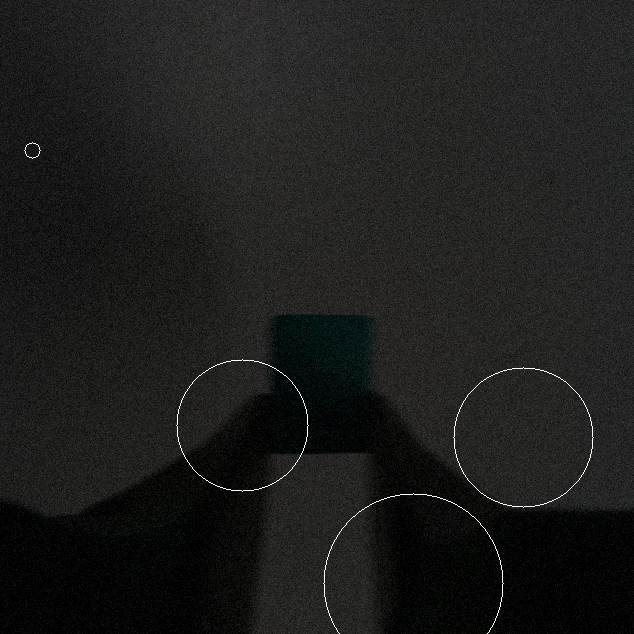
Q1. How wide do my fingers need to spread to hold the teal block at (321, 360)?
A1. 26 mm

